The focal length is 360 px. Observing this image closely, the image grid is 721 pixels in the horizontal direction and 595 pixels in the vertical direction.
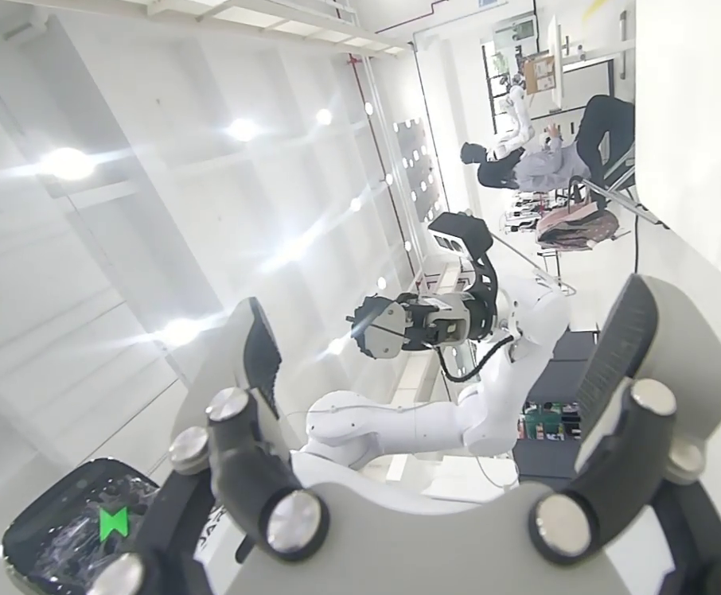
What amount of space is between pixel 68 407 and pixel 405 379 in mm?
4345

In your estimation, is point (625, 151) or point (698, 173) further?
point (625, 151)

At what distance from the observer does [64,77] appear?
4257 millimetres

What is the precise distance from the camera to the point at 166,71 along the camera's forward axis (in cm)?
469.1

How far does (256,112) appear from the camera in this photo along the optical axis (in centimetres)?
541.0

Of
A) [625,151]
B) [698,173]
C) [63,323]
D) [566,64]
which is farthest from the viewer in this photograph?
[63,323]

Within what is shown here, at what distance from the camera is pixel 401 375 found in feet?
22.121

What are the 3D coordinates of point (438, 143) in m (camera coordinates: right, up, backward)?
(1.563, 3.015, -6.540)

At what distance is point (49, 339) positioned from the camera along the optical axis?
13.670 ft

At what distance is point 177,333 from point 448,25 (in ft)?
20.605

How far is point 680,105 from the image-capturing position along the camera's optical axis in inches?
13.01

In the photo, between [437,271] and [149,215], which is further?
[437,271]

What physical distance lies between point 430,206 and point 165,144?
4.533 m

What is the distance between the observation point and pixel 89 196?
14.214ft

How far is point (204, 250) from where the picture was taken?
191.97 inches

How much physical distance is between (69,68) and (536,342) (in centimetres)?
547.1

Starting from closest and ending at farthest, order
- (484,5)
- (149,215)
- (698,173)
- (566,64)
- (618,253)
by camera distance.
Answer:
(698,173)
(566,64)
(618,253)
(149,215)
(484,5)

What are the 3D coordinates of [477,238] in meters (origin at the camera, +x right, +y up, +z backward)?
(0.113, 0.057, -0.320)

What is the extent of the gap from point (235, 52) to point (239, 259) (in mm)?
2936

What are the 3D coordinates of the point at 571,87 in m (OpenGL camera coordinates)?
(2.060, 2.065, -2.962)

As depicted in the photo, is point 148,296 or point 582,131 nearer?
point 582,131

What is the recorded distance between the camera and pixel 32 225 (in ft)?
13.449

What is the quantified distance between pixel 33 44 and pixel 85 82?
0.479 metres
